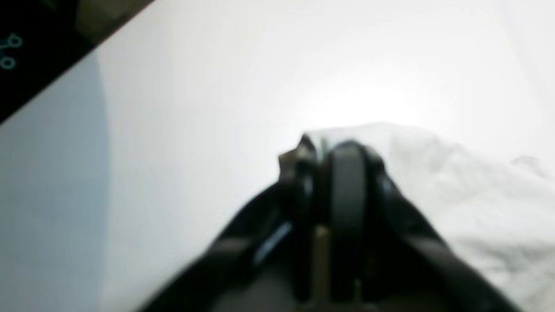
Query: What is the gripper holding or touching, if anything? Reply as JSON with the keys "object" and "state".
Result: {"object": "white material that looks like cloth", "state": "appears to be held or touched at the gripper's tips"}
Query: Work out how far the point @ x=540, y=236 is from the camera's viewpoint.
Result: 28.1cm
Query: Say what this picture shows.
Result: It is a blurry close view of a dark gripper at the edge of some white, cloth-like material on a pale surface.
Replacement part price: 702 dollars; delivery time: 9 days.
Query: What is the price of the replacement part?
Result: The replacement part costs 702 dollars.
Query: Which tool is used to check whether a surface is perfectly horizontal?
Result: A spirit level
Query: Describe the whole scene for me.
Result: A dark gripper reaches in from the bottom of the picture towards a piece of rumpled white material, which looks like cloth, on a pale, plain surface. The top left corner is dark, with a small light-coloured marking at the edge. The picture is blurry, so fine details are hard to make out.
